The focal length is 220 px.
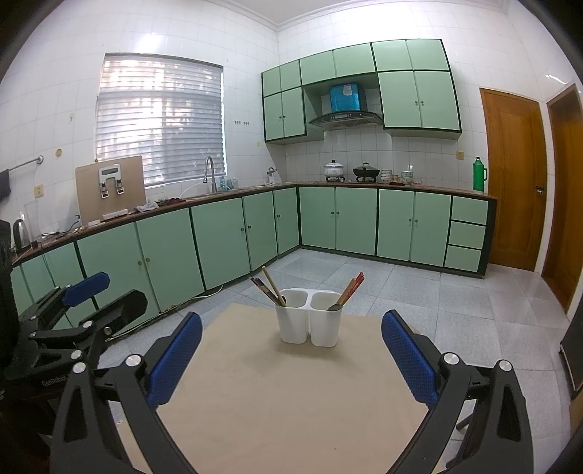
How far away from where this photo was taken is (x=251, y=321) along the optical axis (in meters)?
0.631

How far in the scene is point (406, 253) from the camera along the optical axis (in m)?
2.032

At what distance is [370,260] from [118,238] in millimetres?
2271

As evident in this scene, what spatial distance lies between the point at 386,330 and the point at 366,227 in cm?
223.8

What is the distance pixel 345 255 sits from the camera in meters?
2.456

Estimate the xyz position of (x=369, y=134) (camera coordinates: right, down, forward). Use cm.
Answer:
(93.9, -137.6, 236.0)

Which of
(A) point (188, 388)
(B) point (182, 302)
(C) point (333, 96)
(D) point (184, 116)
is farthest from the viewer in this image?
(C) point (333, 96)

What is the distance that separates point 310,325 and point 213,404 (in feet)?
0.941

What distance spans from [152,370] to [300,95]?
9.381ft

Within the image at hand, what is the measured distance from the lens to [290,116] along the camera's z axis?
2.401m

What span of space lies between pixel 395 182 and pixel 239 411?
7.417ft

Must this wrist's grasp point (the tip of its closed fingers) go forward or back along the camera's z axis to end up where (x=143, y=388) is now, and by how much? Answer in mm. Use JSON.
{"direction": "back", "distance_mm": 71}

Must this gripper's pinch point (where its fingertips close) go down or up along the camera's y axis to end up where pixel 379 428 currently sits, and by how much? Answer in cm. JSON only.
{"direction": "down", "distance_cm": 28.1}

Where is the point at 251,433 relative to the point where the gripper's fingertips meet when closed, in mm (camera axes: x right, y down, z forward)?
(-73, 292, 162)

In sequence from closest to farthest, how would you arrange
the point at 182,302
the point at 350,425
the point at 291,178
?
1. the point at 350,425
2. the point at 182,302
3. the point at 291,178

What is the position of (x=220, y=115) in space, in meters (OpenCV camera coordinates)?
(-0.811, -1.490, 2.108)

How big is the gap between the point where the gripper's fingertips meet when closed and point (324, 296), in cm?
40.9

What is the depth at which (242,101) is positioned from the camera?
2.299m

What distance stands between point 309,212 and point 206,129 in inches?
58.99

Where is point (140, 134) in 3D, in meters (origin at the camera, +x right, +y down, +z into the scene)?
(-1.355, -1.011, 1.459)

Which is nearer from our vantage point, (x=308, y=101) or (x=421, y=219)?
(x=421, y=219)

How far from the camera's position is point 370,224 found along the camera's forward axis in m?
2.179

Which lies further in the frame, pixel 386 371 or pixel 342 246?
pixel 342 246

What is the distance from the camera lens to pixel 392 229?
204.6cm

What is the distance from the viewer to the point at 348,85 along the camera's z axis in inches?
78.61

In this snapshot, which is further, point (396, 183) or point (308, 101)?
point (308, 101)

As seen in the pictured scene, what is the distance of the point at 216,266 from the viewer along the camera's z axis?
177.2 centimetres
